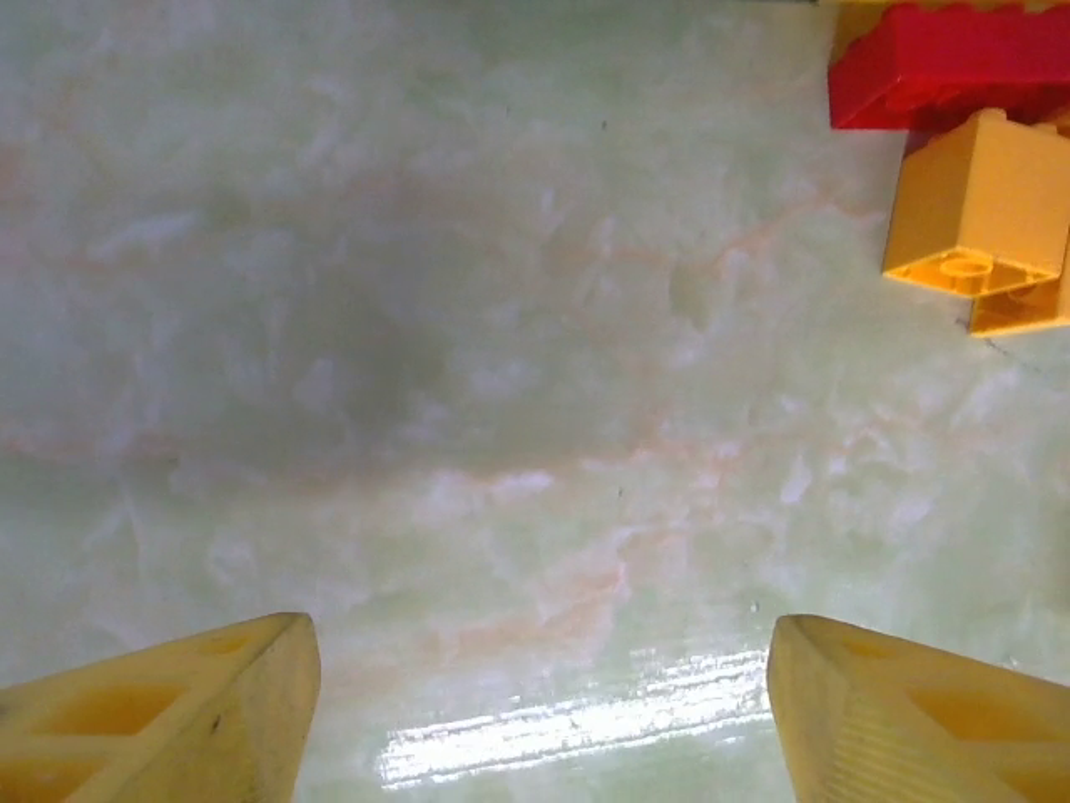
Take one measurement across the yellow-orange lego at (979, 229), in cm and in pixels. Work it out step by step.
Physical size ~ 5.4 cm
Endpoints: (968, 297), (1000, 111)
Size in the image = sqrt((1000 - 968)**2 + (297 - 111)**2) = 189 px
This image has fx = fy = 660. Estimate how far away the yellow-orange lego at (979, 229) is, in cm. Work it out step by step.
Distance from the camera = focal length * physical size / size in the image = 660 * 5.4 / 189 = 18.9 cm
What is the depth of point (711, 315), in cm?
19.7
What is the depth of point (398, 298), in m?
0.186
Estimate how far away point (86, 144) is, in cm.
17.7
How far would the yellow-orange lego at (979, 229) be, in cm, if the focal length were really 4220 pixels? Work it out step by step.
Distance from the camera = focal length * physical size / size in the image = 4220 * 5.4 / 189 = 120.6 cm
